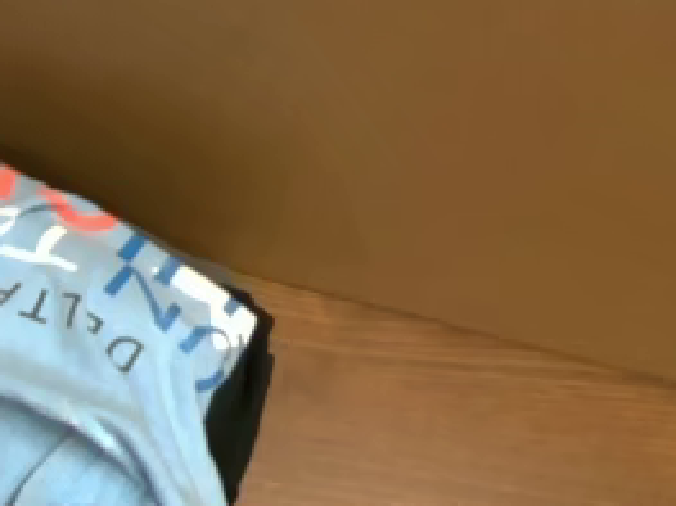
distance from camera to the brown cardboard wall located at (664, 132)	0.42 metres
pixel (610, 427) vs pixel (348, 183) nearer	Pixel (348, 183)
measured depth of pixel (643, 455)	0.62 metres
estimated depth of pixel (350, 304)	0.61 metres
